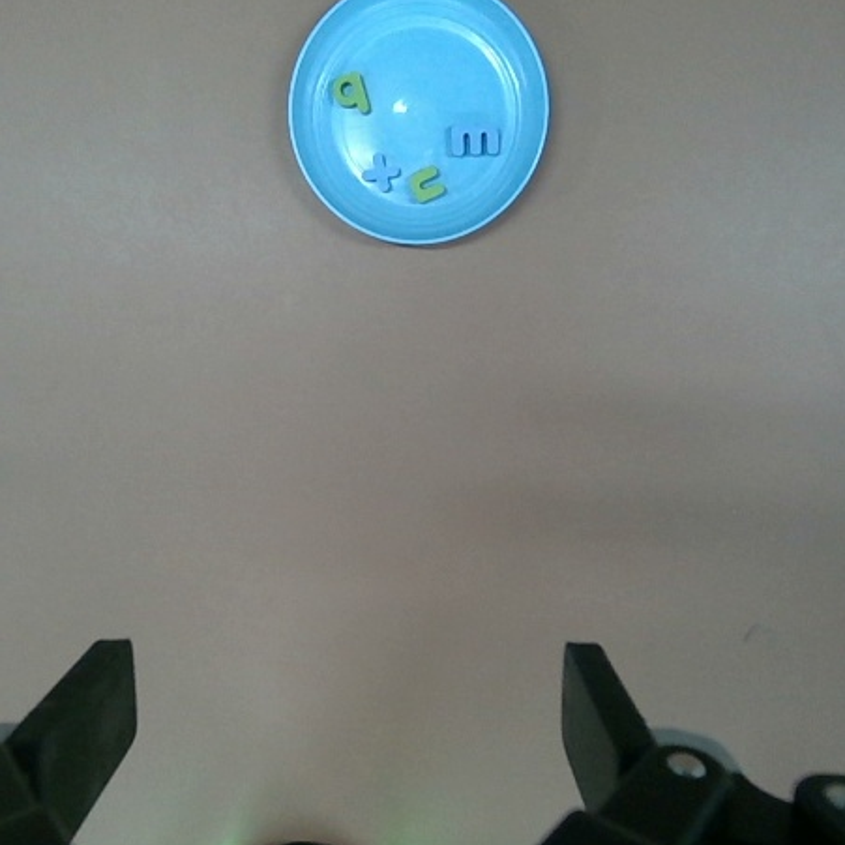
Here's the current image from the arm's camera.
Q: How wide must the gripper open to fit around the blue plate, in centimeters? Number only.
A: 19.9
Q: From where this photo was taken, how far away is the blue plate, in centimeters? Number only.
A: 57.1
